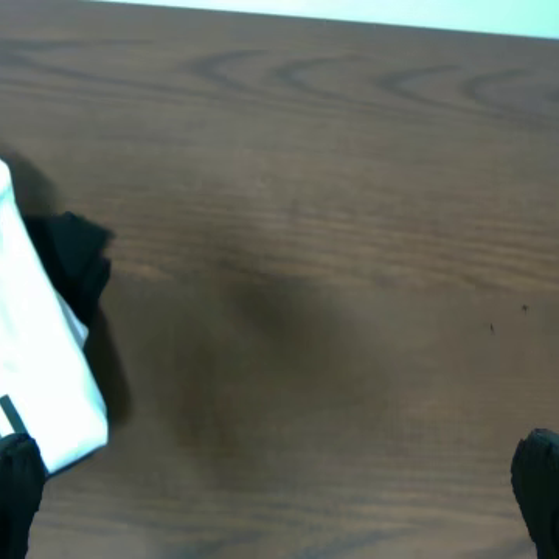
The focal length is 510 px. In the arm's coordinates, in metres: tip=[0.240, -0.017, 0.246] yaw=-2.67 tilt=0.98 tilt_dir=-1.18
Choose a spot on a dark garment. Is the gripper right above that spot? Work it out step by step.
Dark garment: at (75, 255)
Going straight down, the gripper lands at: (228, 535)
Error right in the image ≈ -0.126 m
Error up in the image ≈ 0.185 m
Image right, in the arm's axes = (cos(yaw), sin(yaw)) = (cos(-2.67), sin(-2.67)) = (-0.891, -0.454)
Image up, in the arm's axes = (-sin(yaw), cos(yaw)) = (0.454, -0.891)
Move = error right × image right + error up × image up = -0.126 × (-0.891, -0.454) + 0.185 × (0.454, -0.891) = (0.196, -0.108) m
New position = tip + move = (0.240, -0.017) + (0.196, -0.108) = (0.436, -0.125) m
Distance to move = √(0.196² + (-0.108)²) = 0.224 m
Lined up (within 0.02 m)? 0.224 ≥ 0.02, so no
